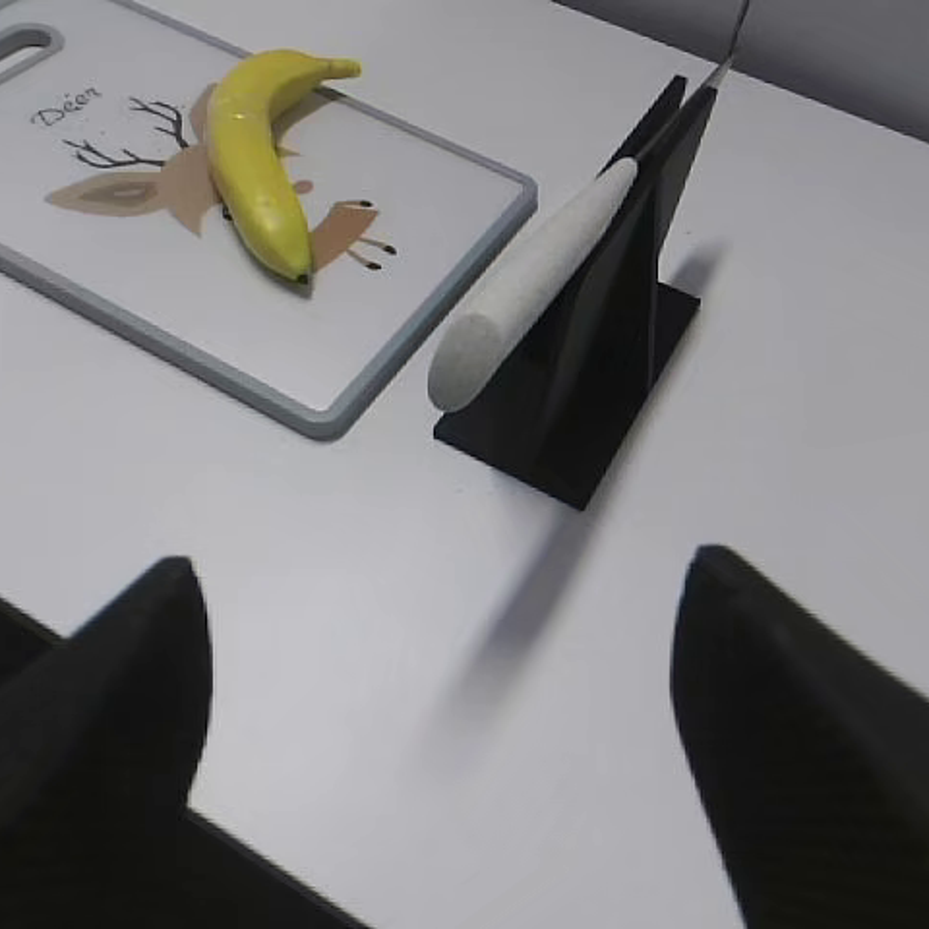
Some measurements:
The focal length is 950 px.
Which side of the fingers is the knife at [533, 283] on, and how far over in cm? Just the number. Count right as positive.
2.9
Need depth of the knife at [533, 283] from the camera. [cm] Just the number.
29.0
